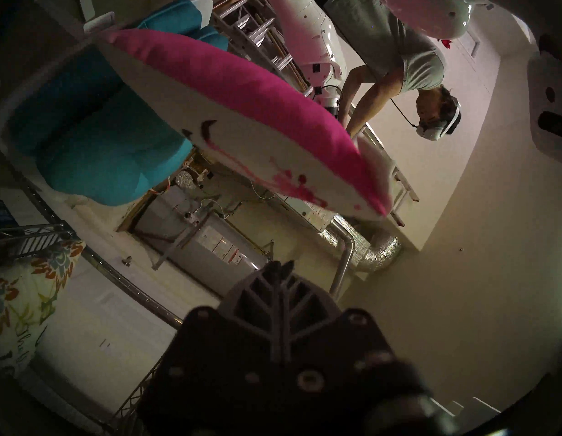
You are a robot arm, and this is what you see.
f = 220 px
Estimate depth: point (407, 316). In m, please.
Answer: 2.027 m
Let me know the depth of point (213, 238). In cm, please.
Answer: 205.8 cm
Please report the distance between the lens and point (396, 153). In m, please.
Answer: 2.255 m
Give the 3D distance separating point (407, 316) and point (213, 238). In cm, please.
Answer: 201.8 cm
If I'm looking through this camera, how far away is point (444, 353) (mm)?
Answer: 1501 mm
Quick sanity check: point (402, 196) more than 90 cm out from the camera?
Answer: yep
